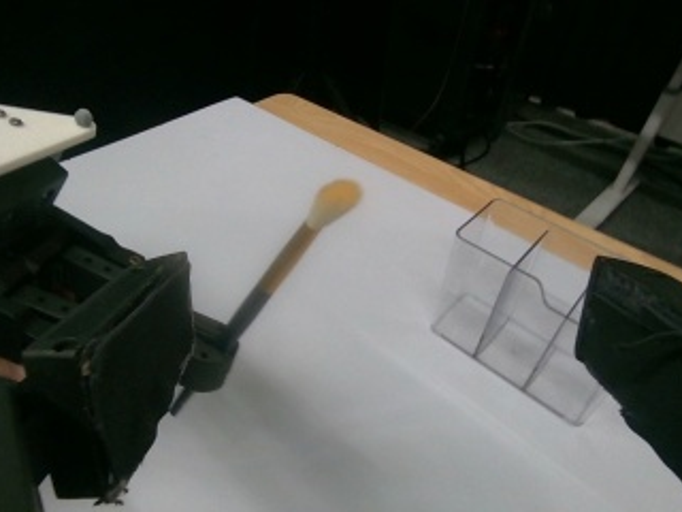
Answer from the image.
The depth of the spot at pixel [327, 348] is 359 mm.
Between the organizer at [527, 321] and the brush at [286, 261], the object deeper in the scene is the organizer.
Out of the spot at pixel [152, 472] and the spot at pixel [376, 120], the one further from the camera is the spot at pixel [376, 120].
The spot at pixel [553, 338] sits 294 mm from the camera.
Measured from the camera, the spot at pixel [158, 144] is 567 mm away.
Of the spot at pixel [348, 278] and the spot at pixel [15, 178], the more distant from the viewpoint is the spot at pixel [348, 278].
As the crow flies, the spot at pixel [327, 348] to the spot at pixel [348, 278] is 78 mm.
